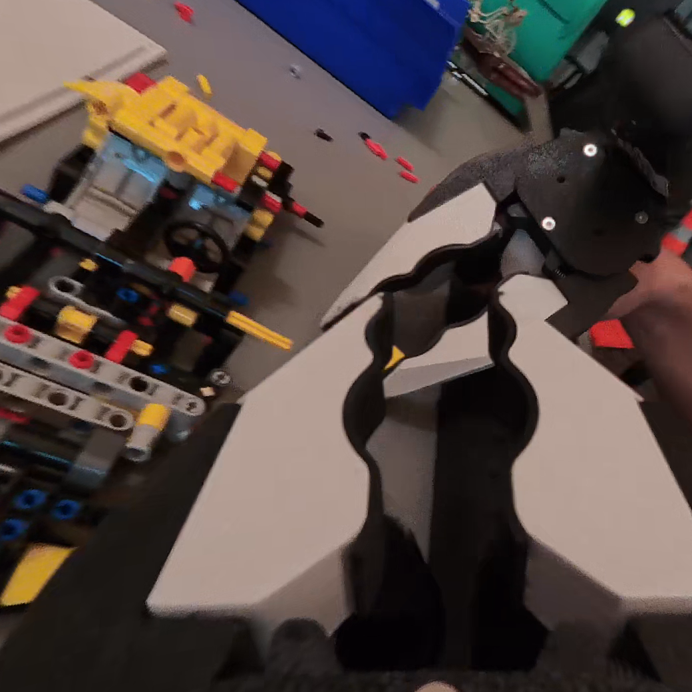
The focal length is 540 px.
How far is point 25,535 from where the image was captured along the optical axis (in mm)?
141

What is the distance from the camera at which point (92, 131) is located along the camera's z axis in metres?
0.225

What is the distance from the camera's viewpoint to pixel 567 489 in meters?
0.073

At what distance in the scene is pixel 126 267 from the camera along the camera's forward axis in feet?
0.597

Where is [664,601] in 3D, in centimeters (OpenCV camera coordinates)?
(3.8, 3.0, 5.7)

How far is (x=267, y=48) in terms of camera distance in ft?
1.511

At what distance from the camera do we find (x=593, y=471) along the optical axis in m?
0.075

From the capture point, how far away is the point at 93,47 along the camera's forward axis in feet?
1.054

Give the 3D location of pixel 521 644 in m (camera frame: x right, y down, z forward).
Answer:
(0.064, 0.106, 0.183)

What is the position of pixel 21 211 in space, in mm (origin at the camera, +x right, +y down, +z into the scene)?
(-89, -39, 175)

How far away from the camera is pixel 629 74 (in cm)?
15.7

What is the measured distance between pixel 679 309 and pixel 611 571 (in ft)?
1.036

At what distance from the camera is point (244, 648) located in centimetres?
6.4
